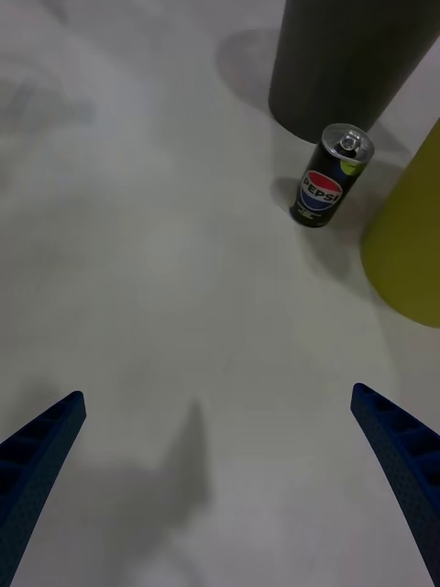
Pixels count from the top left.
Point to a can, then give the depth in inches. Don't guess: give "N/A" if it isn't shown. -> <333, 177>, 13.8 inches
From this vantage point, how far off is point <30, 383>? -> 11.0 inches
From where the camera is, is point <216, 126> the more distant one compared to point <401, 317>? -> yes
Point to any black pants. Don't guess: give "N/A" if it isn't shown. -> N/A
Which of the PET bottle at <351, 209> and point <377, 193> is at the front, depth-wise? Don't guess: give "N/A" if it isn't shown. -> N/A
